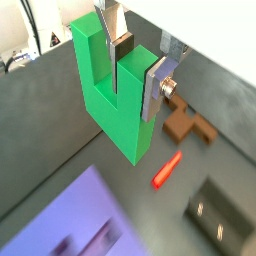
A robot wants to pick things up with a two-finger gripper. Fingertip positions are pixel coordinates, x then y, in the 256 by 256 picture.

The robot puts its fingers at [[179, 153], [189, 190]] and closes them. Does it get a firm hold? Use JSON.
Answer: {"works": false, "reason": "slips"}

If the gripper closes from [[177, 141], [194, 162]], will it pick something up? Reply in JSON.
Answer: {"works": false, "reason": "misses"}

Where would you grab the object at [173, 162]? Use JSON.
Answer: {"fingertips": [[161, 162], [173, 177]]}

